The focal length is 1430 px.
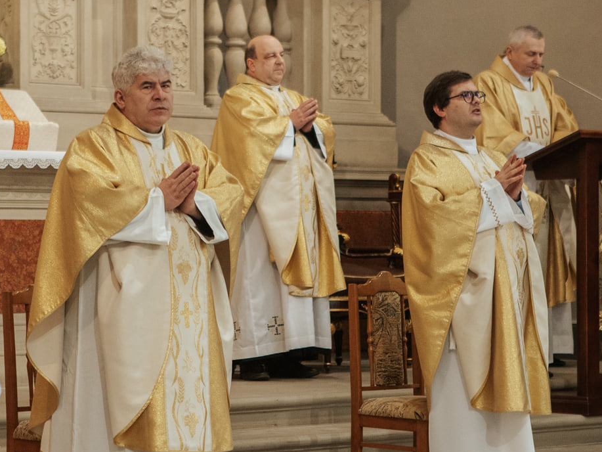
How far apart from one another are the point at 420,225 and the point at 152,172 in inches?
56.3

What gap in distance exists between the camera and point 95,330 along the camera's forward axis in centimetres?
519

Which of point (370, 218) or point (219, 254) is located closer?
point (219, 254)

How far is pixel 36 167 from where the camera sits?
7.35 meters

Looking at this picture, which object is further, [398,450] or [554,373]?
[554,373]

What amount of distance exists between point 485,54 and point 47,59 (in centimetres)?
354

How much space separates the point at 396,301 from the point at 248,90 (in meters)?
1.85

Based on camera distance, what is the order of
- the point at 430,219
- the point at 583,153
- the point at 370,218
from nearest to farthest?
the point at 430,219, the point at 583,153, the point at 370,218

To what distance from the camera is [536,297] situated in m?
6.37

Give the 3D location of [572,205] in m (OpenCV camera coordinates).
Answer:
(1.55, -0.11, 8.36)

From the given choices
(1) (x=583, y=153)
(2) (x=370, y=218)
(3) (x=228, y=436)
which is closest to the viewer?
(3) (x=228, y=436)

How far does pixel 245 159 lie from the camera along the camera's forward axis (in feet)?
25.6

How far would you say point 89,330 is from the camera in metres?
5.20

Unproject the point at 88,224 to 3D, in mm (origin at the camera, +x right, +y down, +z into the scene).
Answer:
(-762, -6, 5098)

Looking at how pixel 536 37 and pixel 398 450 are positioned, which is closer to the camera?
pixel 398 450

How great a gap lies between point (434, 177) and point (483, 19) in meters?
4.64

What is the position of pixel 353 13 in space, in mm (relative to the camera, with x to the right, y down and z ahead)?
(368, -1505, 10228)

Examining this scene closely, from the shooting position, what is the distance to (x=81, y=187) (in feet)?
16.8

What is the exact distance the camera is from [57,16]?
28.5ft

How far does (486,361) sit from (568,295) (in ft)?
7.84

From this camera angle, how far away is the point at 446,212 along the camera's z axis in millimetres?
6182

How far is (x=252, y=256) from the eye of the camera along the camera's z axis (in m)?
7.88

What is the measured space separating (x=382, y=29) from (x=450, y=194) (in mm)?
4947
